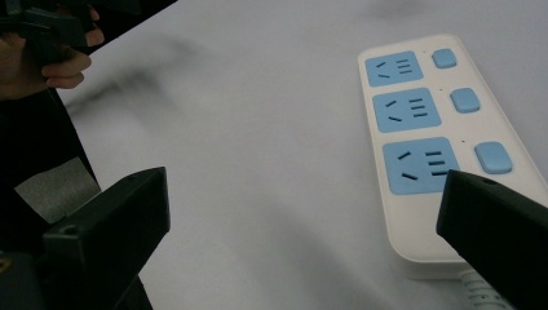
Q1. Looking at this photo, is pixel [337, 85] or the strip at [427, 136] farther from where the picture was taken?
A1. pixel [337, 85]

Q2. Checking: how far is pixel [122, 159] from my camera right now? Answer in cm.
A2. 28.3

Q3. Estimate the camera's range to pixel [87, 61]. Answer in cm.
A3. 32.6

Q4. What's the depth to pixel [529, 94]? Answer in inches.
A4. 7.3

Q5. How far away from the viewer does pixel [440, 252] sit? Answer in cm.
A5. 12.0

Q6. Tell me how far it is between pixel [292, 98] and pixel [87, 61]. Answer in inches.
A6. 9.9

